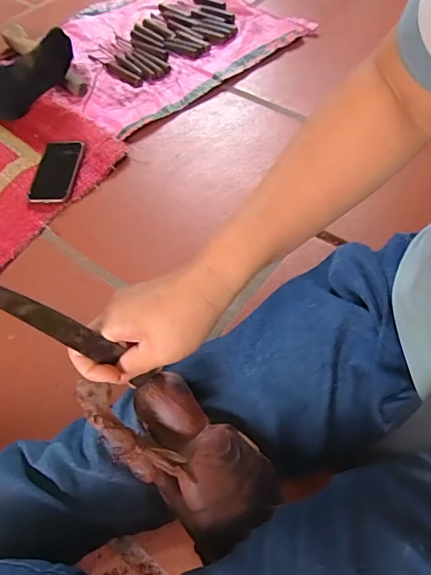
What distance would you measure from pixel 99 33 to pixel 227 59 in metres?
0.33

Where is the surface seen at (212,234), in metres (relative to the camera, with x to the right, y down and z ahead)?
(-0.004, -0.087, 0.712)

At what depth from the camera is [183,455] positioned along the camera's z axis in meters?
0.34

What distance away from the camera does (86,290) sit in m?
0.67

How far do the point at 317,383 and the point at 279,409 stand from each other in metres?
0.04

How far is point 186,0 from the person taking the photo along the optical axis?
1147 mm

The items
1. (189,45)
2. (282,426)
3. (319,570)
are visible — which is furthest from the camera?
(189,45)

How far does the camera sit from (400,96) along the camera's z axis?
30.5 centimetres

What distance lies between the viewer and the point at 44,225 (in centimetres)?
73.8

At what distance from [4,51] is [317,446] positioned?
1.11 metres

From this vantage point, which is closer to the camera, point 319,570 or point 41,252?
point 319,570

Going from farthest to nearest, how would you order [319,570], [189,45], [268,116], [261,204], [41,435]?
1. [189,45]
2. [268,116]
3. [41,435]
4. [261,204]
5. [319,570]

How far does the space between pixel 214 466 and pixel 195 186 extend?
548mm

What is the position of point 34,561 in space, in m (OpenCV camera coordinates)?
(-0.138, 0.209, 0.331)

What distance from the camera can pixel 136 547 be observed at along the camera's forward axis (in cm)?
47.8

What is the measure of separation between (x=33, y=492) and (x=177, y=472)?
0.513ft

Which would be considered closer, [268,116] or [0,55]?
[268,116]

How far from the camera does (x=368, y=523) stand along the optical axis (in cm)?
29.0

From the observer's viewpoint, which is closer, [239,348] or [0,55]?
[239,348]

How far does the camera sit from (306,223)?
1.050 feet

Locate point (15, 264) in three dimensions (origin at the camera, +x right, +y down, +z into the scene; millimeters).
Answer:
(-320, -36, 696)

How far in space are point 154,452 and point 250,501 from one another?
8.5 centimetres

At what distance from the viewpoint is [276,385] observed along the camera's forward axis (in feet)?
1.30
